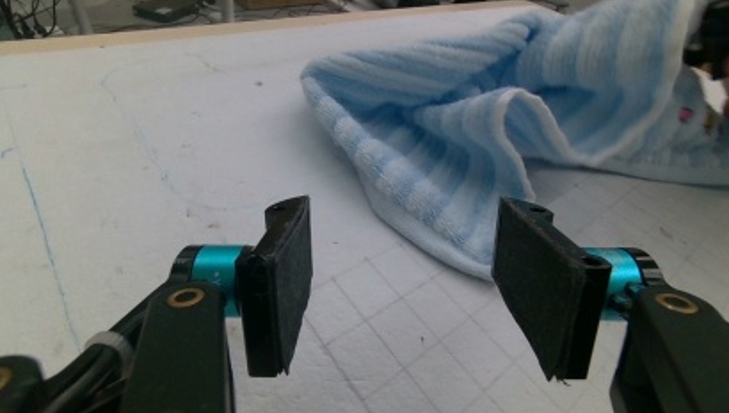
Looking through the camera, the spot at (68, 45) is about 283 mm away.
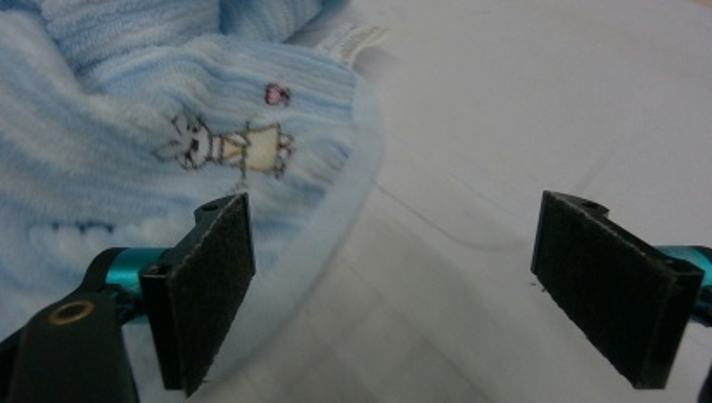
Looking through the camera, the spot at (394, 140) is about 166 mm away.
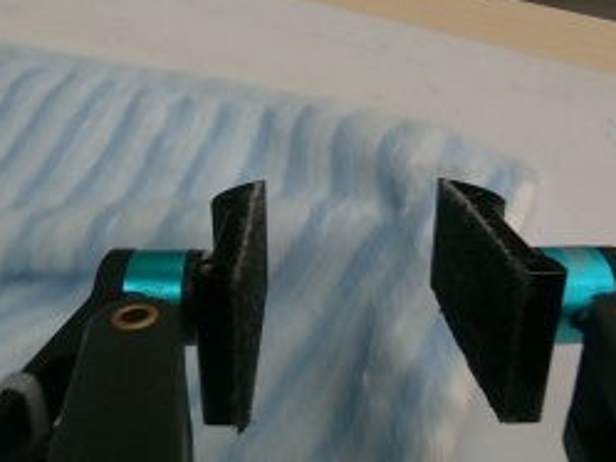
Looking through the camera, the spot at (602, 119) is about 205 mm away.
